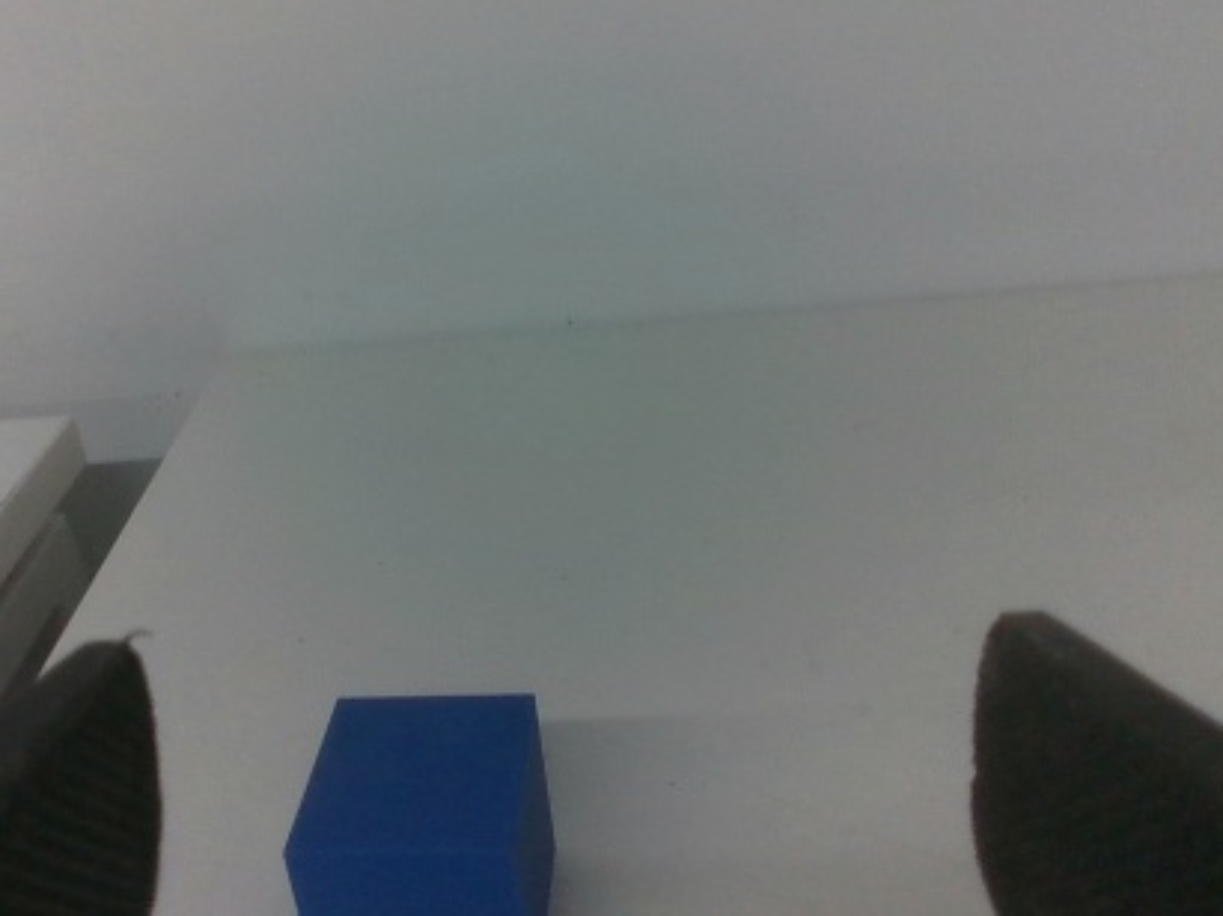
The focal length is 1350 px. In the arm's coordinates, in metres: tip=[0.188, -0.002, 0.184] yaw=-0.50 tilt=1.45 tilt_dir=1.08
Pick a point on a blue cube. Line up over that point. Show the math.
Blue cube: pixel (424, 825)
Spot straight below the gripper: below the picture
Error right in the picture ≈ -0.035 m
Error up in the picture ≈ 0.126 m
Picture right, in the arm's axes = (cos(yaw), sin(yaw)) = (cos(-0.50), sin(-0.50)) = (0.878, -0.479)
Picture up, in the arm's axes = (-sin(yaw), cos(yaw)) = (0.479, 0.878)
Move = error right × picture right + error up × picture up = -0.035 × (0.878, -0.479) + 0.126 × (0.479, 0.878) = (0.030, 0.127) m
Goal = tip + move = (0.188, -0.002) + (0.030, 0.127) = (0.218, 0.125) m
Length of the move = √(0.030² + 0.127²) = 0.130 m
Lined up already (within 0.02 m)? 0.130 ≥ 0.02, so no
